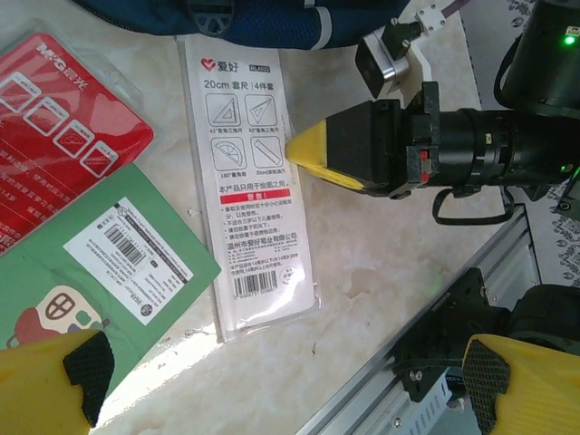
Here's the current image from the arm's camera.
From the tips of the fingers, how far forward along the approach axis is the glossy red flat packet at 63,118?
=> Approx. 12.8 cm.
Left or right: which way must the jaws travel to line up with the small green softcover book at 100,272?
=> Left.
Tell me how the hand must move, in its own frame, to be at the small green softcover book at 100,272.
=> Left by 10.0 cm; down by 3.7 cm; forward by 8.9 cm.
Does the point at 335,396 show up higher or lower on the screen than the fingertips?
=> Lower.
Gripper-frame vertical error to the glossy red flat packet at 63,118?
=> Up by 3.7 cm.
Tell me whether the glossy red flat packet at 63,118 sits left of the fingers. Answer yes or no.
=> Yes.
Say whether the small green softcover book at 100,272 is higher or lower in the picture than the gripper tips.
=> Higher.
